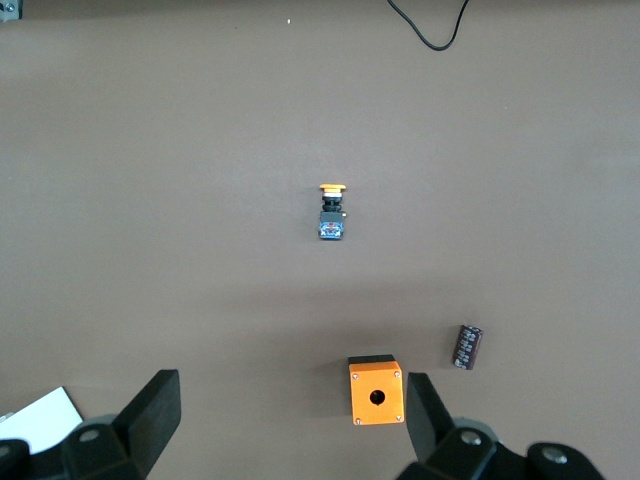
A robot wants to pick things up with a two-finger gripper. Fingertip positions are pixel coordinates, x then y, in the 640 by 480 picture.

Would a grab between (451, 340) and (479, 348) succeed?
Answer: Yes

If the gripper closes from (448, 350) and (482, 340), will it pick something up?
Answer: Yes

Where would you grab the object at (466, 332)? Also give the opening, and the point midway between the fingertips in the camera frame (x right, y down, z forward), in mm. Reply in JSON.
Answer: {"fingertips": [[441, 348], [489, 336]], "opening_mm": 75, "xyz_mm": [220, 156, 594]}

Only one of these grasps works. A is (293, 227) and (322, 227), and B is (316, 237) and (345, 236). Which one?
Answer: B

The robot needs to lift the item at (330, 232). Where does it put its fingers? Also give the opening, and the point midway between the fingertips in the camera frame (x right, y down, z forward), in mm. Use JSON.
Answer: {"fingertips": [[314, 211], [351, 213]], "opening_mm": 55, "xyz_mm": [16, -44, 584]}

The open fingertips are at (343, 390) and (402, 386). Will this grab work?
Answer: Yes

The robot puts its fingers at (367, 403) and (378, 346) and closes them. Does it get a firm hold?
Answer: No

